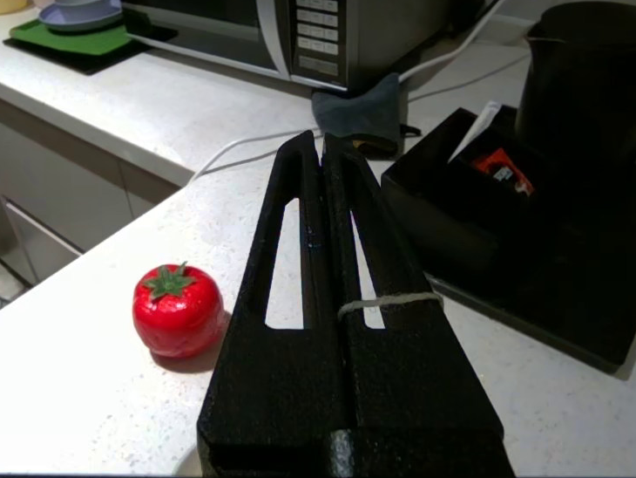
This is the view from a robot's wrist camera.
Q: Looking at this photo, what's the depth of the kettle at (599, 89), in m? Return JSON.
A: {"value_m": 0.543}
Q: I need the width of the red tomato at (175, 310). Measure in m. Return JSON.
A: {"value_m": 0.074}
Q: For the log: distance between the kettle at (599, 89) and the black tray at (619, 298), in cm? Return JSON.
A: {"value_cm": 19.9}
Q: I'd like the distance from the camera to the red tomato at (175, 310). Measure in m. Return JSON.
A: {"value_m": 0.448}
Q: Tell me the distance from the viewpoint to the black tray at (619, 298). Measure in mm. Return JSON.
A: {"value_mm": 491}
